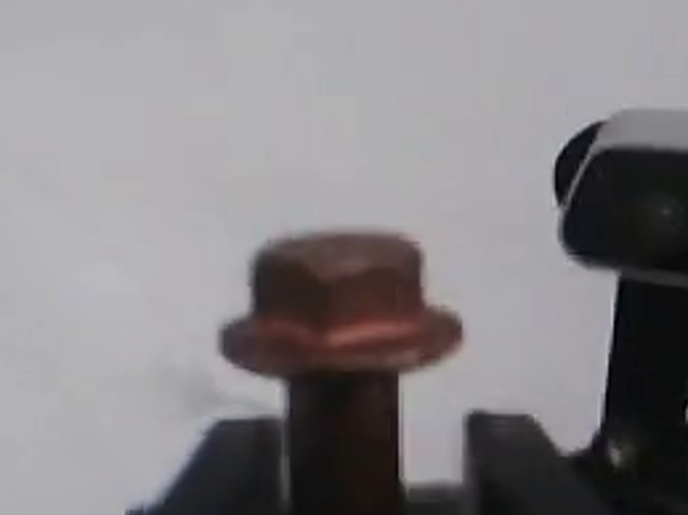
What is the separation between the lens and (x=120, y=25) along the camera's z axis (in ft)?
2.453

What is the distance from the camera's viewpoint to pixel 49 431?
612 mm

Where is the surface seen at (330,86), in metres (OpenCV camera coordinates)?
(-0.007, -0.096, 0.725)

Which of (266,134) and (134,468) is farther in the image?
(266,134)

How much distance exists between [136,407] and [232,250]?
0.117 meters

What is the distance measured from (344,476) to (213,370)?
675 millimetres

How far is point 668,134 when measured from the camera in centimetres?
19.4

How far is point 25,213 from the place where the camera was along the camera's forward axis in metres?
0.754

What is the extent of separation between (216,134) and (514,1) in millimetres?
186

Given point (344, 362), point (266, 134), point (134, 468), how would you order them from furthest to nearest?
point (266, 134)
point (134, 468)
point (344, 362)

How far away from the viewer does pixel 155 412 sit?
694 mm

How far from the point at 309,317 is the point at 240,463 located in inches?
0.50

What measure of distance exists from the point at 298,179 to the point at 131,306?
0.412ft

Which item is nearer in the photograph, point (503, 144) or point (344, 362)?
point (344, 362)

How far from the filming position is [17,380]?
0.624 metres

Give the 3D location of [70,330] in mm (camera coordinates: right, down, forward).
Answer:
(-145, 38, 693)

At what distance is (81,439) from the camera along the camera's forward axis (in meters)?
0.627

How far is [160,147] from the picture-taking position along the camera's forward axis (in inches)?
29.75

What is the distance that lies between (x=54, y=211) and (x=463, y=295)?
25.1 cm

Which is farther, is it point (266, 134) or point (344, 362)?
point (266, 134)

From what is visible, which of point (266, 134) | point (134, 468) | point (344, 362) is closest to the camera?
point (344, 362)

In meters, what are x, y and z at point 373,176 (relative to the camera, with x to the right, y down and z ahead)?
(0.016, -0.046, 0.729)

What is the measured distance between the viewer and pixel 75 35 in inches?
29.73
